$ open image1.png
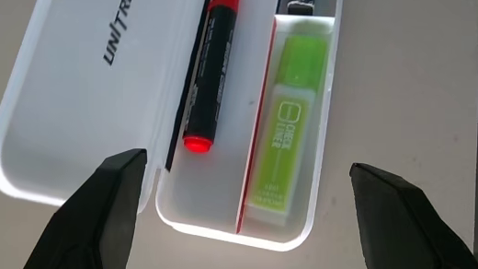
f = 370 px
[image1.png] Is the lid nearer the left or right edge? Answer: Left.
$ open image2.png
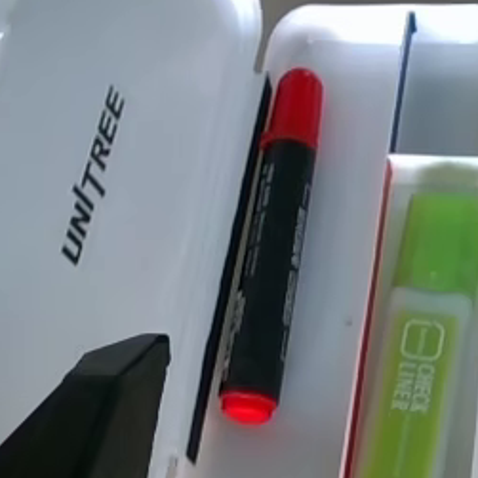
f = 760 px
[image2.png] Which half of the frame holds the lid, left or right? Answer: Left.
